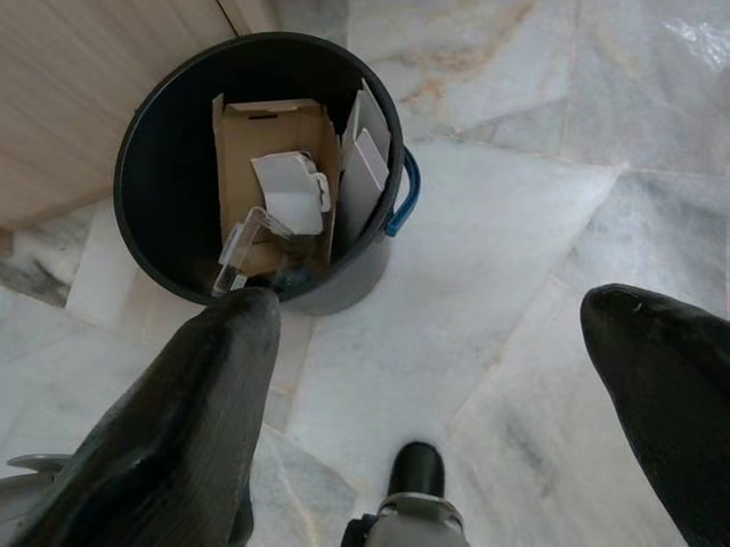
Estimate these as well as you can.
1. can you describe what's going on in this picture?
the camera looks down past dark gripper fingers at a marble-look floor. a dark round bin with a blue handle stands beside a pale wood-grain surface, with some cardboard, white pieces and clear plastic inside it.
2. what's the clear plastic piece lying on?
it's lying on the brown cardboard.
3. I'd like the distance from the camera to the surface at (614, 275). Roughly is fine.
Approximately 25 inches.
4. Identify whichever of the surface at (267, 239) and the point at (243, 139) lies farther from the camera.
The surface at (267, 239), I'd say.
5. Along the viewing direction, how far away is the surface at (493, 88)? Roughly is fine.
Around 28 inches.
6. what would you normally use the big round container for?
it's normally used for collecting rubbish.
